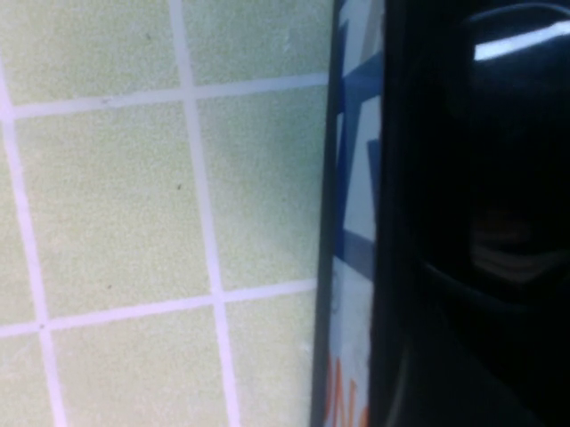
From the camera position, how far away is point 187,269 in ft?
0.432

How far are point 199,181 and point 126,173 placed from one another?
0.056 ft

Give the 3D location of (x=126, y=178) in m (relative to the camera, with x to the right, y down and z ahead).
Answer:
(-0.037, -0.011, 0.128)

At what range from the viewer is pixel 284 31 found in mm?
128

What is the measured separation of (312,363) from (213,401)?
0.087 ft

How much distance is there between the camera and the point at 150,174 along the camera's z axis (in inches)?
5.06

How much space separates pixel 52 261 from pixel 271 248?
0.052 meters

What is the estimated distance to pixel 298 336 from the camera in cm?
13.6

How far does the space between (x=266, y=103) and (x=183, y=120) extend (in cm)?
2.0

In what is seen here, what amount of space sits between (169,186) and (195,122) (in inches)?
0.65

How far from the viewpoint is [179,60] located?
0.415ft

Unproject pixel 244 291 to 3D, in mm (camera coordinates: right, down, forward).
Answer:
(-10, 16, 134)

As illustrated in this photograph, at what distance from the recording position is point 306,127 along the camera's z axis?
0.430ft

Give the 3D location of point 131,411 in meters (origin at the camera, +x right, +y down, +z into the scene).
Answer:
(-0.037, 0.046, 0.134)

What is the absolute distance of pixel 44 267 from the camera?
128 millimetres

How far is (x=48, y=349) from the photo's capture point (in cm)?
13.1

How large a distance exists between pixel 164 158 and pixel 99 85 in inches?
0.86

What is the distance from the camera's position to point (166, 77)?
12.7cm
